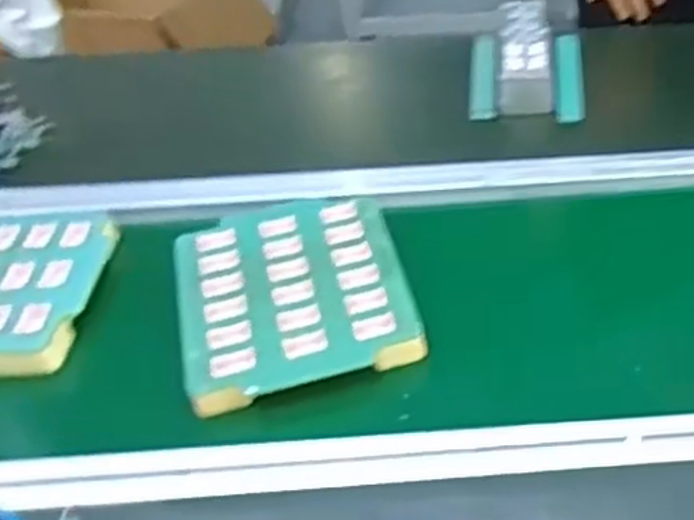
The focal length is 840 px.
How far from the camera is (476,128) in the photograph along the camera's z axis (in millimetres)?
942

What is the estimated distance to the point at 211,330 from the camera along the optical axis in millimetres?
703

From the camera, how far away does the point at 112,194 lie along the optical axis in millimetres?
957

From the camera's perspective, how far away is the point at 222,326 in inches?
27.78

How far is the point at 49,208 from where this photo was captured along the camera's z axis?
3.000 feet

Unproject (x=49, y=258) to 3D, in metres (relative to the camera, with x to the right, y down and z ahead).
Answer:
(-0.251, 0.003, 0.818)

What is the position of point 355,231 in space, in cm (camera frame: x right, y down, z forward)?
(1.3, -2.4, 77.8)

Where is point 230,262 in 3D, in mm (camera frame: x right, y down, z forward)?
(-94, 5, 773)

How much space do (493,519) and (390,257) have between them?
273 mm

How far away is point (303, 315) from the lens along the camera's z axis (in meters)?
0.70

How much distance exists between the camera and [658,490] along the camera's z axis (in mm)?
511

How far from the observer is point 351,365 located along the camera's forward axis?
666mm

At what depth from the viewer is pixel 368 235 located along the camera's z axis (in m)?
0.77
